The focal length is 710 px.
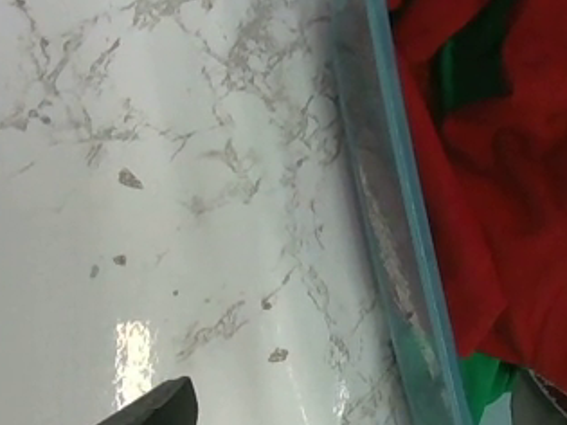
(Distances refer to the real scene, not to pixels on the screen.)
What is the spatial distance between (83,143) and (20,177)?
28 millimetres

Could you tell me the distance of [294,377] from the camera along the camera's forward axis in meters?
0.335

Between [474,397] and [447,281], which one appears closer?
[447,281]

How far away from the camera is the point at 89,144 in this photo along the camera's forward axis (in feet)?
0.977

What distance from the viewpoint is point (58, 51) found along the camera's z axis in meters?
0.296

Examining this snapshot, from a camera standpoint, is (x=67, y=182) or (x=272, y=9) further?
(x=272, y=9)

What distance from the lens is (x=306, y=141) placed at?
35.1 centimetres

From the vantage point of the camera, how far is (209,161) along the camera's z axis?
12.75 inches

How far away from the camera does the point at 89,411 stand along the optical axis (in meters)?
0.286

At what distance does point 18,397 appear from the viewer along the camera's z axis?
0.901 feet

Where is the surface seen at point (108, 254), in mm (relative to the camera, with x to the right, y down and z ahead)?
(-71, 18, 297)

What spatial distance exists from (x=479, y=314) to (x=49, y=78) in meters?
0.209

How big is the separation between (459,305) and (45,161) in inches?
7.33

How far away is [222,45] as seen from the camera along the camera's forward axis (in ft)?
1.089

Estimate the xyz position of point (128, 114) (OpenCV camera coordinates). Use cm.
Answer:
(-6.3, -4.0, 30.7)

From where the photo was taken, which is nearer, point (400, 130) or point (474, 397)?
point (400, 130)

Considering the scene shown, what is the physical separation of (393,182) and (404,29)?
0.073 metres

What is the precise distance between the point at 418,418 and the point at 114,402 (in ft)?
0.501

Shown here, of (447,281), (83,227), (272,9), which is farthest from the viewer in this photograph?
(272,9)

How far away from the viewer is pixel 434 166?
313 millimetres

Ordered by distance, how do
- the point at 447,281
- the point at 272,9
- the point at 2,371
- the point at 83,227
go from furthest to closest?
1. the point at 272,9
2. the point at 447,281
3. the point at 83,227
4. the point at 2,371

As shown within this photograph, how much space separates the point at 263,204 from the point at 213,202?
0.025 meters

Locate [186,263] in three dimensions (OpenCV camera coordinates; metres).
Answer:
(-0.042, 0.023, 0.314)
